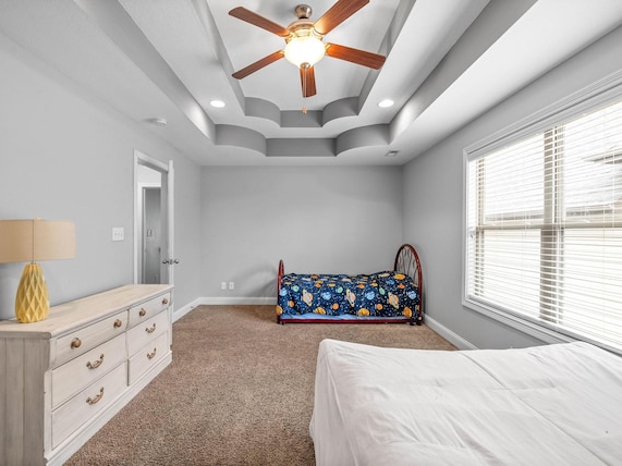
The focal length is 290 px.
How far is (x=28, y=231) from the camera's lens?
4.69ft

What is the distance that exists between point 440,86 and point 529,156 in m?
0.87

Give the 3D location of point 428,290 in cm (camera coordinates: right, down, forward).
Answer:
(153, 75, 386)

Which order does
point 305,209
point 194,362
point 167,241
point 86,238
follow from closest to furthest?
point 86,238, point 194,362, point 167,241, point 305,209

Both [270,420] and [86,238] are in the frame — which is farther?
[86,238]

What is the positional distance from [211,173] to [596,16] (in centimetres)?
450

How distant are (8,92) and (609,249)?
3584 mm

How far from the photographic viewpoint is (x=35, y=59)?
176cm

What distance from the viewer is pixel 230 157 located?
13.9 feet

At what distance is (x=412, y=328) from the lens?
374 centimetres

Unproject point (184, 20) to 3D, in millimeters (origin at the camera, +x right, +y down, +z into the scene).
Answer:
(-809, -1357, 1794)

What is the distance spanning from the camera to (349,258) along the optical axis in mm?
4881

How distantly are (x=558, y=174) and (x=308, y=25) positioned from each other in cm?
193

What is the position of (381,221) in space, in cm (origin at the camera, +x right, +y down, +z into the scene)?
(117, -19, 489)

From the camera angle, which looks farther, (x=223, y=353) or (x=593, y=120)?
(x=223, y=353)

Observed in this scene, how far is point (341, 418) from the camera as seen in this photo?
3.39ft

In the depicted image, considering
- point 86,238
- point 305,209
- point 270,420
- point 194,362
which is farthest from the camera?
point 305,209

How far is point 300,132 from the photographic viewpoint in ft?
12.9

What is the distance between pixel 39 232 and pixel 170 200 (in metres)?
2.24

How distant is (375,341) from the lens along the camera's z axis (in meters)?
3.29

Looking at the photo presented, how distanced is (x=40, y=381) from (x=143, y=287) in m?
1.21

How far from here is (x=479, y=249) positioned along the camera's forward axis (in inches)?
115

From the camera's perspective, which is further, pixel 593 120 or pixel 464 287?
pixel 464 287
